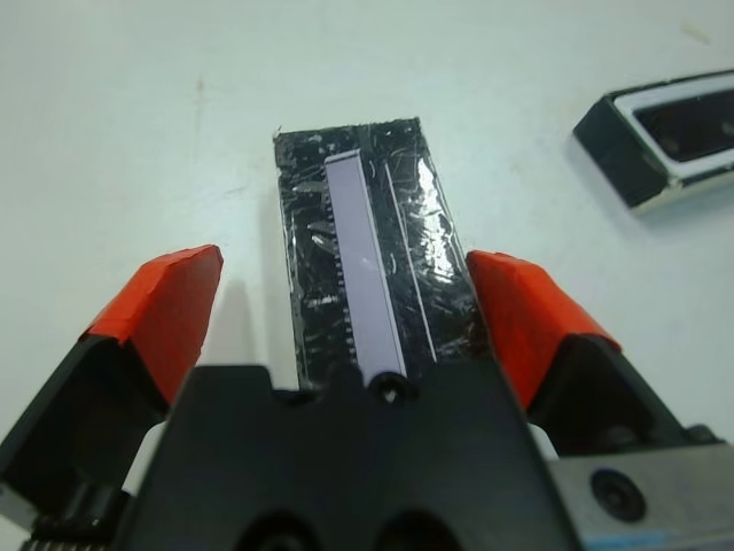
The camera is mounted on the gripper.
* **point 671,144 distance to camera:** 136mm
* **depth reading for point 410,442:** 48mm
* **point 172,240 range from camera:** 137mm
* **depth of point 377,126:** 127mm
